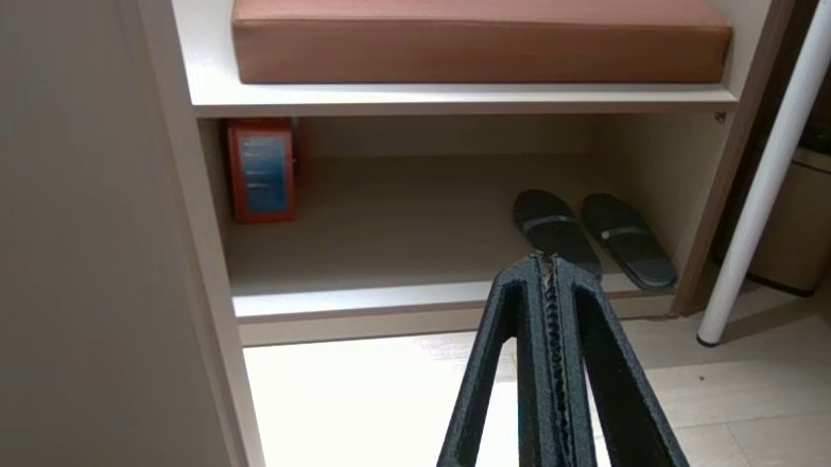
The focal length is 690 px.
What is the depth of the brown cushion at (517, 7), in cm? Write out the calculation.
Physical size ≈ 69.4 cm
Edge pixels: (234, 7), (712, 7)
Size in pixels = 712 − 234 = 478 px
Depth = focal length × physical size ÷ size in pixels = 690 × 69.4 ÷ 478 = 100.2 cm
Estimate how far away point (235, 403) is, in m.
0.679
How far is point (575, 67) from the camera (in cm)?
98.1
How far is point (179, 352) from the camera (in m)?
0.622
